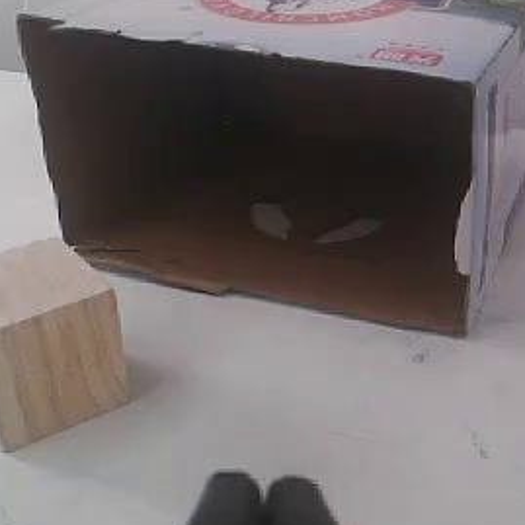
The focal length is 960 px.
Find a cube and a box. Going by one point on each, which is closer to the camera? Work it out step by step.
Cube: pixel (28, 313), depth ≈ 38.8 cm
Box: pixel (289, 127), depth ≈ 68.7 cm
Compare the depths: 38.8 < 68.7
Closer to the camera: cube
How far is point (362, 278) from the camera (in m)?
0.517
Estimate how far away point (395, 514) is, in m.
0.372
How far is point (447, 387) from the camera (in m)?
0.440
